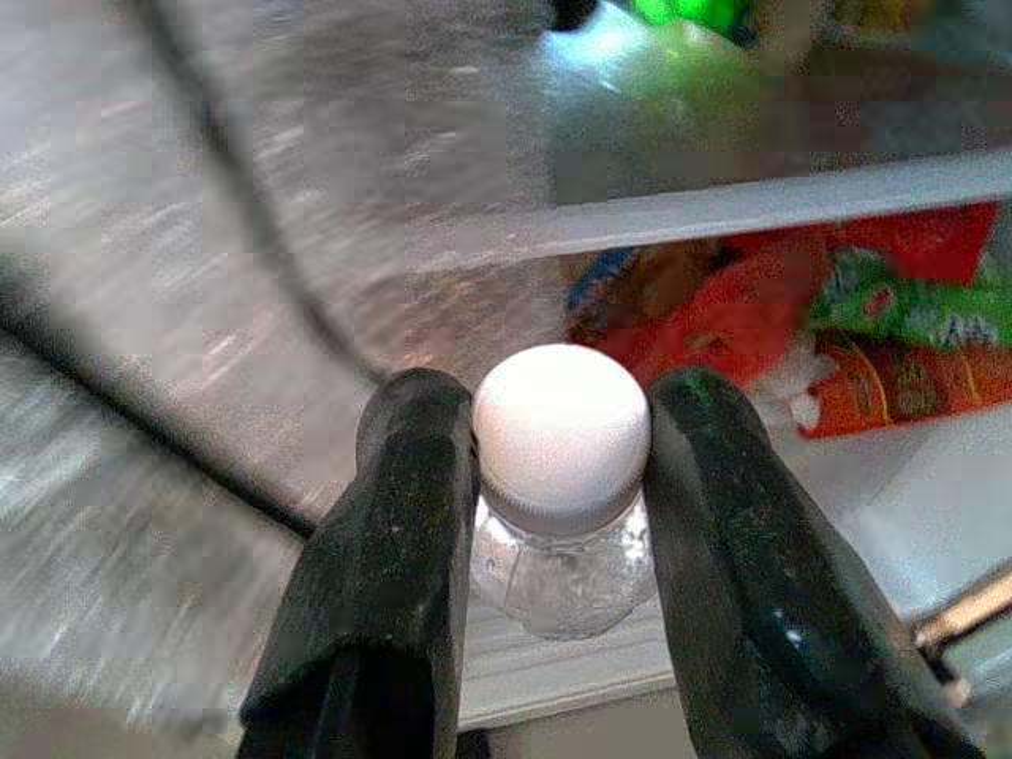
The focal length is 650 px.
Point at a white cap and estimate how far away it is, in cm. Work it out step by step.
Pixel: (560, 411)
Opposite edges: (561, 345), (561, 535)
Apparent size = 535 - 345 = 190 px
Physical size: about 2.7 cm
Distance = focal length * physical size / apparent size = 650 * 2.7 / 190 = 9.2 cm
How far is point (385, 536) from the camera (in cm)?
6.3
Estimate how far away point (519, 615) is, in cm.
11.2
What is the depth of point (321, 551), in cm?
6.5
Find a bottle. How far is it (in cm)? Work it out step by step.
Pixel: (560, 554)
Opposite edges: (483, 491), (641, 491)
Apparent size = 641 - 483 = 158 px
Physical size: about 2.2 cm
Distance = focal length * physical size / apparent size = 650 * 2.2 / 158 = 9.1 cm
